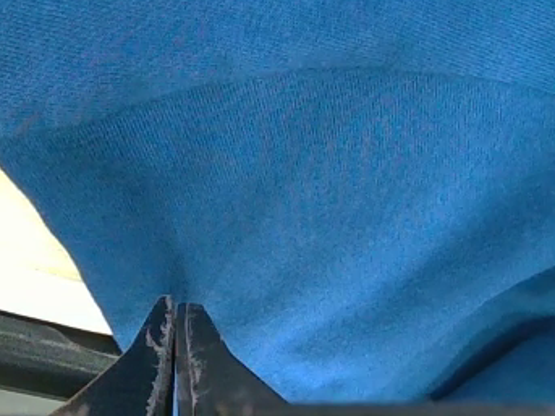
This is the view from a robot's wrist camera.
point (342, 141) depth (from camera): 128 millimeters
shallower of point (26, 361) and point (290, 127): Point (290, 127)
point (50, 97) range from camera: 109 millimeters
